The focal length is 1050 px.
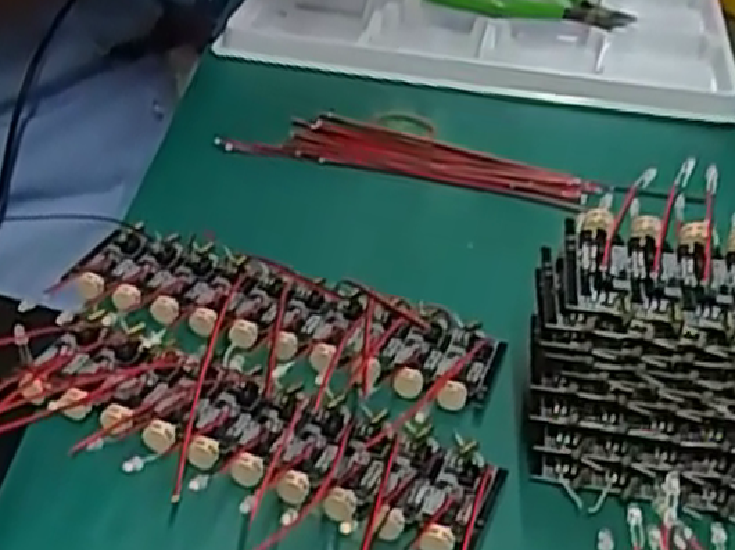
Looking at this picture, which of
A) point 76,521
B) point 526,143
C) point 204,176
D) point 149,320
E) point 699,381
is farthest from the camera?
point 204,176

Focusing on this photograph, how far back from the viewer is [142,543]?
0.983 ft

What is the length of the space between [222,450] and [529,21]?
1.290 feet

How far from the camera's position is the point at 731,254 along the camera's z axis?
1.126 feet

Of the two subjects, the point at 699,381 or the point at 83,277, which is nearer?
the point at 699,381

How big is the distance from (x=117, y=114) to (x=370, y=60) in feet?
0.640

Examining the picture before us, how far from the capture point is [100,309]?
38.1 cm

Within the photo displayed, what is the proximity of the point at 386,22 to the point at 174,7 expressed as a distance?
0.483ft

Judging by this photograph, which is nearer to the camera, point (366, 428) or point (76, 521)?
point (76, 521)

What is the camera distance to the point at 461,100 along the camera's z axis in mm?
588

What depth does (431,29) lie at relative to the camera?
65.3cm

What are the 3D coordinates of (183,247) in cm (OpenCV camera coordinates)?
(-7.3, -1.1, 41.7)

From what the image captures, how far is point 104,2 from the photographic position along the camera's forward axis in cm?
62.6

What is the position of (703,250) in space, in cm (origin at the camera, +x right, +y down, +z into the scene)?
(10.8, -0.8, 34.2)

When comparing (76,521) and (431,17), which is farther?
(431,17)

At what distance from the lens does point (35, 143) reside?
2.133 feet

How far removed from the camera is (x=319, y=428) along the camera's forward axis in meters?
0.345

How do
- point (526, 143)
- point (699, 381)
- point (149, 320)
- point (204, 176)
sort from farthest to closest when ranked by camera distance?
1. point (204, 176)
2. point (526, 143)
3. point (149, 320)
4. point (699, 381)

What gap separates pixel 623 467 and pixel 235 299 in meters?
0.154

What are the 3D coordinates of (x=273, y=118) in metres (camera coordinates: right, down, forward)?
(-0.055, -0.091, 0.620)

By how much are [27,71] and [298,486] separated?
1.275 ft

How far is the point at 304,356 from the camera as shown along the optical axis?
0.371 meters

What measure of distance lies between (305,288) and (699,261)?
0.143 metres
